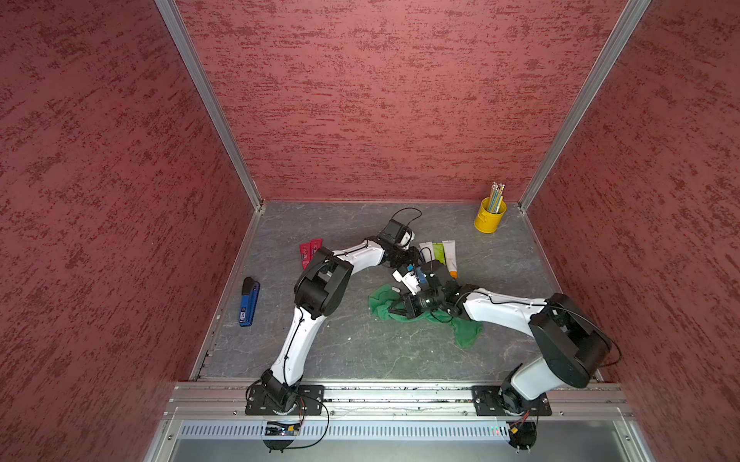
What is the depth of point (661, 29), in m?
0.67
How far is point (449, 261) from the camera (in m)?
1.02
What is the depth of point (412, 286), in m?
0.80
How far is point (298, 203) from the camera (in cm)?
123.4
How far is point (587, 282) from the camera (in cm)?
89.6
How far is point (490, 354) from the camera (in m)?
0.84
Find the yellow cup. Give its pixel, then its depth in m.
(486, 221), 1.081 m
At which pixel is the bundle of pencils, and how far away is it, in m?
(498, 189), 1.054 m
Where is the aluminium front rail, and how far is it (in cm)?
(588, 400), 77.1 cm
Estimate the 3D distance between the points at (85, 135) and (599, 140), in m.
1.28
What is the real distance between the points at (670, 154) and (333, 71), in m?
0.89
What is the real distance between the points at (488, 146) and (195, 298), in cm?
111.6
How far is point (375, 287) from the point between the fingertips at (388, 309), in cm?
14.8
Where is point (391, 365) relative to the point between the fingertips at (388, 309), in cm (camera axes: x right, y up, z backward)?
0.8, -15.5, 2.5
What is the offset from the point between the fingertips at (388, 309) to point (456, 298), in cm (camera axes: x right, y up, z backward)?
15.6, 7.9, 17.6
